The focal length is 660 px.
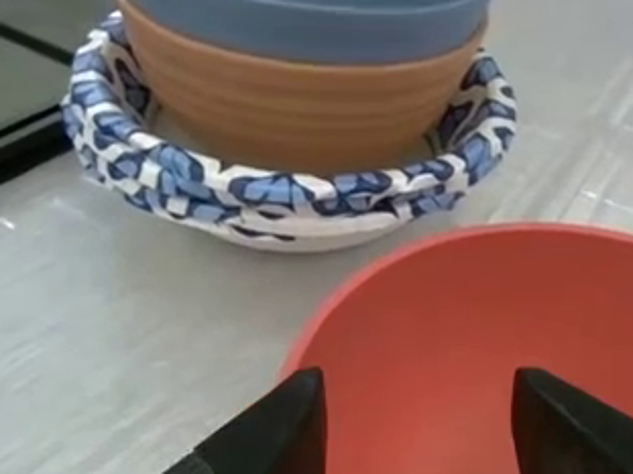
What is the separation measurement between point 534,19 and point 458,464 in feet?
1.40

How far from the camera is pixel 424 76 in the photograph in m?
0.24

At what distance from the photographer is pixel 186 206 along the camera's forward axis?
0.24 m

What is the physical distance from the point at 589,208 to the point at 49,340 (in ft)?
0.86

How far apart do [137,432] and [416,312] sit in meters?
0.11

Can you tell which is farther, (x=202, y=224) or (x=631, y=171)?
(x=631, y=171)

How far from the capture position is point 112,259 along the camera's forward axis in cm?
29.3

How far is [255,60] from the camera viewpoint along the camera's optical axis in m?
0.23

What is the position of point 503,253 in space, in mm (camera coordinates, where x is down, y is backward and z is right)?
(5, -203, 59)

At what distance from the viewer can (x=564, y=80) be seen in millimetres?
445

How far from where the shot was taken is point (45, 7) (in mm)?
2156

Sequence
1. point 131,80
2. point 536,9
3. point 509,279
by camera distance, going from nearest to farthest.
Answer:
1. point 509,279
2. point 131,80
3. point 536,9

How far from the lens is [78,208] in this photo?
1.043 ft

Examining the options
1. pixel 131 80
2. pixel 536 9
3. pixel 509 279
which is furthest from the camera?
pixel 536 9

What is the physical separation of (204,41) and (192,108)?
2.8 cm

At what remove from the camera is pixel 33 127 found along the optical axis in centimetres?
33.6

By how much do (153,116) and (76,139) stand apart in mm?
48

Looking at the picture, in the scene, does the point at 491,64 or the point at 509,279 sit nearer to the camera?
the point at 509,279

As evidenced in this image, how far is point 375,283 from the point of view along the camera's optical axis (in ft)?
0.57

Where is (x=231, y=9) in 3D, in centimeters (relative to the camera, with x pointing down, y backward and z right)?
(-7.4, -22.1, -2.7)

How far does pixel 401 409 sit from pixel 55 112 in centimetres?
24.4

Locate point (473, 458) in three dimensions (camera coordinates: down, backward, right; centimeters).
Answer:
(7.1, -20.4, 5.0)
